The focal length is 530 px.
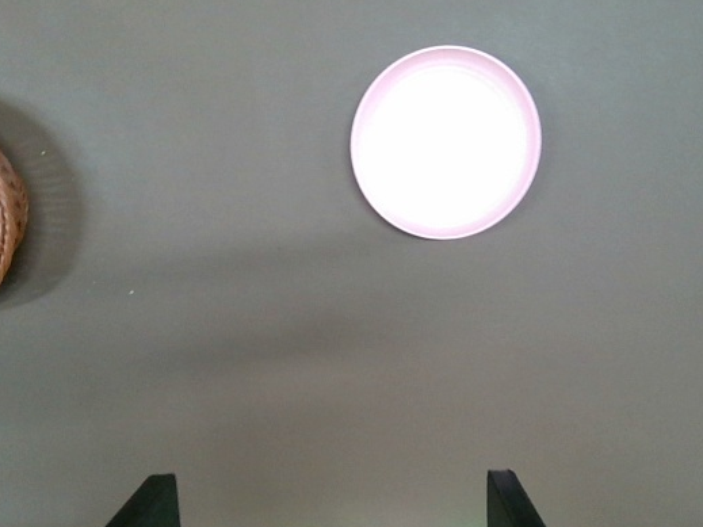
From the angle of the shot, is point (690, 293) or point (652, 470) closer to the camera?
point (690, 293)

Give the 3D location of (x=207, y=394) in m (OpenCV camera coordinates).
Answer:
(-0.182, 0.167, 0.662)

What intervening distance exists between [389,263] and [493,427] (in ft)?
0.81

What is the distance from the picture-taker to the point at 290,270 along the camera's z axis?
0.62 meters

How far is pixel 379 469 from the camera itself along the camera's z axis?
66.5cm

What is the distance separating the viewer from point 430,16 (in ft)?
1.79

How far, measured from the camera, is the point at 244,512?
69.6cm

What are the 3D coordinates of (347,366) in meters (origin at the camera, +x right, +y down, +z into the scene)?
(-0.005, 0.126, 0.638)

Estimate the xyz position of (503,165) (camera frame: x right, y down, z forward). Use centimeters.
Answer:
(16.2, -10.4, 56.0)

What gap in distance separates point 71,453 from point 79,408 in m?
0.07

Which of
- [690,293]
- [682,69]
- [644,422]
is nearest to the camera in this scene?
[682,69]

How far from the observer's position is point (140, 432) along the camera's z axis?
0.68 meters

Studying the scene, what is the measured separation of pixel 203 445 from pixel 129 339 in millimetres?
167

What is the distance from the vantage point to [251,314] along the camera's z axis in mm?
634

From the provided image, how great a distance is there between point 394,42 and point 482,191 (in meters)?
0.18

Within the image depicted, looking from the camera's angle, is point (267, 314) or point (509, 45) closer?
point (509, 45)

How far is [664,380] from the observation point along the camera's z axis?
0.61 metres

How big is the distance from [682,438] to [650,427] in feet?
0.14

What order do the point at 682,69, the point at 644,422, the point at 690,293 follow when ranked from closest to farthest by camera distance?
1. the point at 682,69
2. the point at 690,293
3. the point at 644,422

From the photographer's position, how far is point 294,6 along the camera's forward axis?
1.825 ft

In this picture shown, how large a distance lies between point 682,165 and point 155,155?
1.902 ft

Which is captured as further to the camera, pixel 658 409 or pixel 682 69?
pixel 658 409

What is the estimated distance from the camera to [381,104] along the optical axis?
554 millimetres
